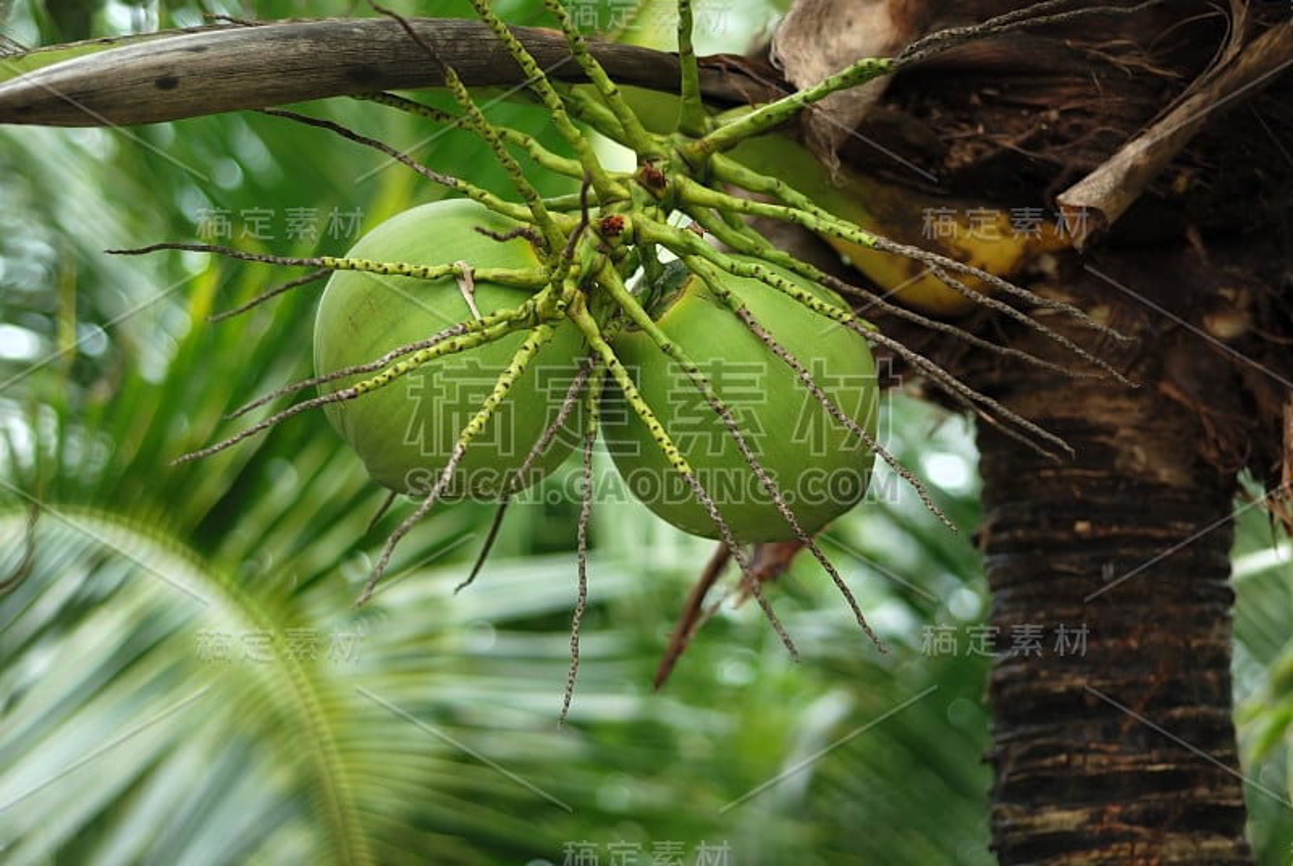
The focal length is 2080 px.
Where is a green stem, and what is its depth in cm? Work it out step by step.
Pixel: (783, 109)
Edge pixels: (684, 155), (891, 60)
Apparent size = sqrt((891 - 684)**2 + (155 - 60)**2) = 228 px
True size ~ 15.8 cm
Depth = focal length * true size / apparent size = 2080 * 15.8 / 228 = 144.1 cm
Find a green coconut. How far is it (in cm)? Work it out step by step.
Pixel: (443, 383)
Edge pixels: (398, 215), (485, 496)
Apparent size = sqrt((485 - 398)**2 + (496 - 215)**2) = 294 px
True size ~ 19.8 cm
Depth = focal length * true size / apparent size = 2080 * 19.8 / 294 = 140.1 cm
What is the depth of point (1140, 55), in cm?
161.9
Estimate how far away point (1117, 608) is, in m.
1.674
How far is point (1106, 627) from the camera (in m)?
1.670
